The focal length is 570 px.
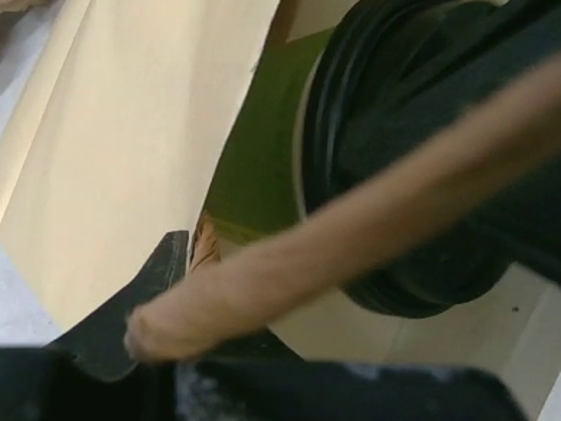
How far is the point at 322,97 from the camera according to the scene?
0.141 m

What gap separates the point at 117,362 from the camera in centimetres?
7.0

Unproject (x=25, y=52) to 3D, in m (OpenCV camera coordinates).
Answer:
(-0.198, -0.123, 0.414)

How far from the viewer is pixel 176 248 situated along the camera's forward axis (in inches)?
5.06

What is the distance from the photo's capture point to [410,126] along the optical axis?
11.4cm

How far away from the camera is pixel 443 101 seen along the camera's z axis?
109 millimetres

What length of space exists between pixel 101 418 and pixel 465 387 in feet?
0.095

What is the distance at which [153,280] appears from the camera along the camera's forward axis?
10.7cm

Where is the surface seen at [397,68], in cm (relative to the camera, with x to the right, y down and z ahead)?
(2.7, -3.3, 13.5)

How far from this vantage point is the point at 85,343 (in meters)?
0.077

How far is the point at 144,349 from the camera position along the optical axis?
7.4 centimetres

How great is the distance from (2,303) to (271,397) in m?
0.425

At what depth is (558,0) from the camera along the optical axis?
3.76 inches

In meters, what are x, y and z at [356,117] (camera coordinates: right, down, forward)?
(0.017, -0.022, 0.134)

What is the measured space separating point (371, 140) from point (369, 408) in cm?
9.5
